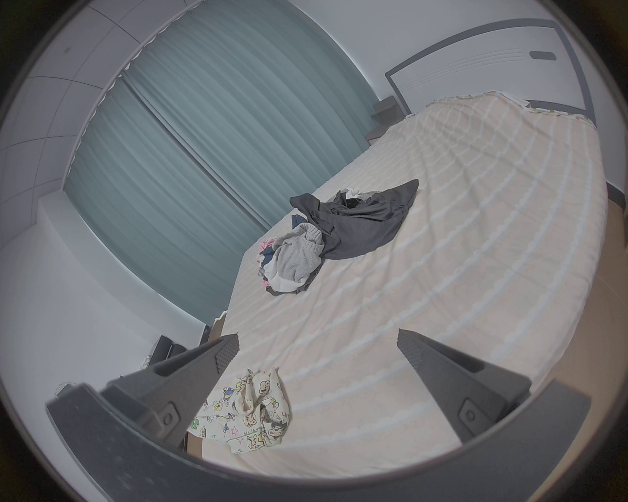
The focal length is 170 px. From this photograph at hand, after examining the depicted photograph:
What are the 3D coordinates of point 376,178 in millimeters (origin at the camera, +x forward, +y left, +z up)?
(745, -301, 344)

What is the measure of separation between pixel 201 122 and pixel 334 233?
5.195 ft

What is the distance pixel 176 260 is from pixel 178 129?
4.437 ft

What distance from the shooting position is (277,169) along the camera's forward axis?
1.434 metres

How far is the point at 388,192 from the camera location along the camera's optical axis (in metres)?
0.508

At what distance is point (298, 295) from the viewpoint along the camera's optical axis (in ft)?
1.812

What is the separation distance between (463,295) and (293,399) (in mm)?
394

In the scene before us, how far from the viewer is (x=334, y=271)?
0.511 meters

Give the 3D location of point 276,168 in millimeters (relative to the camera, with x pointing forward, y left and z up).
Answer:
(1426, 340, 748)

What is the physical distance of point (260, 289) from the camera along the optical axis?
2.558ft

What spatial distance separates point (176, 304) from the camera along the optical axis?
5.774 ft

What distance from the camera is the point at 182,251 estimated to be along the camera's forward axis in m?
1.565

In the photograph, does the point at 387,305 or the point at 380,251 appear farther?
the point at 380,251

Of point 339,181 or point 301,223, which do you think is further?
point 339,181

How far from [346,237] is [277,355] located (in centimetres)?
40.0

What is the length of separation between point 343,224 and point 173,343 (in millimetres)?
2251

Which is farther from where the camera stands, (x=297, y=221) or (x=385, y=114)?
(x=385, y=114)

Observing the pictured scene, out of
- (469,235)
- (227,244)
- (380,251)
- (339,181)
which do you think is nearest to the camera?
(469,235)

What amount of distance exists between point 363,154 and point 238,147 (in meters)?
1.054

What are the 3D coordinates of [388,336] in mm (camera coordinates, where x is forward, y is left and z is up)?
(280, -139, -158)

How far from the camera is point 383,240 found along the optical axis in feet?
1.465

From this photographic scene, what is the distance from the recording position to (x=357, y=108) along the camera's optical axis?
1324 mm

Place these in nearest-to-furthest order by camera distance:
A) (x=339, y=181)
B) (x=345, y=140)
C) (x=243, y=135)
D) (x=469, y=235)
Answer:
(x=469, y=235) < (x=339, y=181) < (x=243, y=135) < (x=345, y=140)
